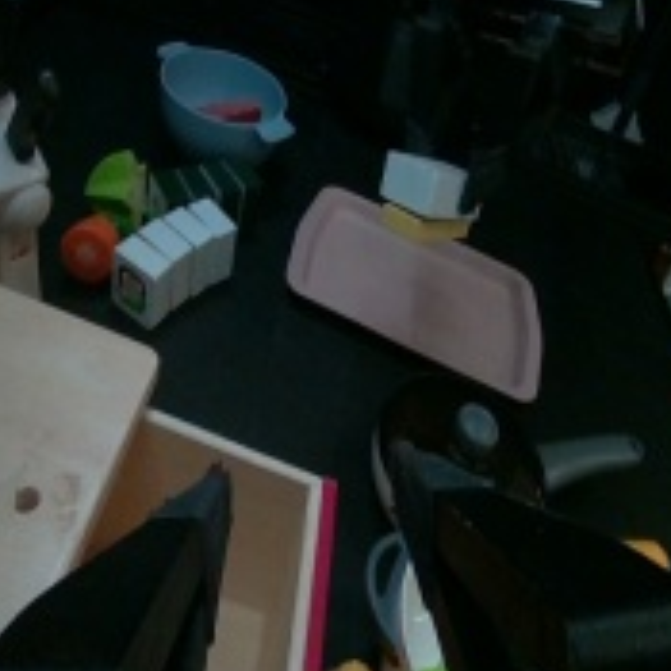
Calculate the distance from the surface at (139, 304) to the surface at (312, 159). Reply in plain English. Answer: Going straight from the surface at (139, 304) to the surface at (312, 159) covers 234 mm.
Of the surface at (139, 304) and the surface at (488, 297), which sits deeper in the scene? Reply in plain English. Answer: Of the surface at (139, 304) and the surface at (488, 297), the one with the larger depth is the surface at (488, 297).
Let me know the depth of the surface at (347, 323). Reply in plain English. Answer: Relative to the camera, the surface at (347, 323) sits at a depth of 444 mm.
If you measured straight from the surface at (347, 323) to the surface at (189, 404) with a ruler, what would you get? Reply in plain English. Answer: Measured in 3D, the distance from the surface at (347, 323) to the surface at (189, 404) is 133 mm.
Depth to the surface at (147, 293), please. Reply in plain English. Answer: The surface at (147, 293) is at a depth of 373 mm.
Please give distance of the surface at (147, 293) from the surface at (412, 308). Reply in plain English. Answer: The actual distance between the surface at (147, 293) and the surface at (412, 308) is close to 203 mm.
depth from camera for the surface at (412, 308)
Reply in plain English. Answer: The camera's distance to the surface at (412, 308) comes out to 473 mm.
